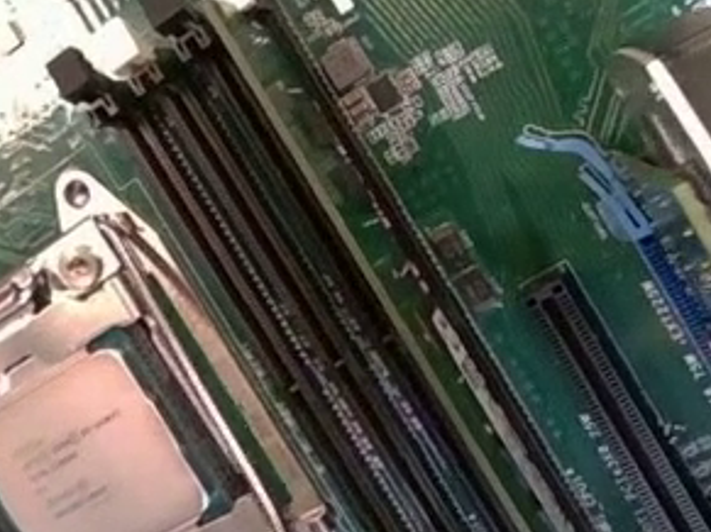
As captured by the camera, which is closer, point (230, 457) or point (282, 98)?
point (282, 98)

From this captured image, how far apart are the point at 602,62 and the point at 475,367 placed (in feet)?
0.183

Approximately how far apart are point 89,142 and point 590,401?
0.105m

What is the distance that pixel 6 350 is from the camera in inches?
7.39

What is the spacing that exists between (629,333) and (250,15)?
0.085m

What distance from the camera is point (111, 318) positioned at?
0.597 feet

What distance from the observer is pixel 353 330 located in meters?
0.179

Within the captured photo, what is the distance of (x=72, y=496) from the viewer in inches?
7.48

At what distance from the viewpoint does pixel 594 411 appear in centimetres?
17.2

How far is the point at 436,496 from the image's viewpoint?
0.598 ft

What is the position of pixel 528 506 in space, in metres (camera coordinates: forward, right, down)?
(0.179, 0.032, 0.044)

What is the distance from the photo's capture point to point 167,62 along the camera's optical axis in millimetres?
174

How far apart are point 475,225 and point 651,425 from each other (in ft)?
0.149

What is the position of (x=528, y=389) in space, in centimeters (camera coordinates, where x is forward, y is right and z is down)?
(17.8, 3.1, 2.3)

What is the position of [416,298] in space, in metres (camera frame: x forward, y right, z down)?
(0.169, 0.010, 0.006)

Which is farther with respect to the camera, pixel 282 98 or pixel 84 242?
pixel 84 242

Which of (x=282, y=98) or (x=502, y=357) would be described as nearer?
(x=282, y=98)

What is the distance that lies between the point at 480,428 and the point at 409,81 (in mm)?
63

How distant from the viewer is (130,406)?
0.606 feet

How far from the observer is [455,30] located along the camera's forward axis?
0.170 metres
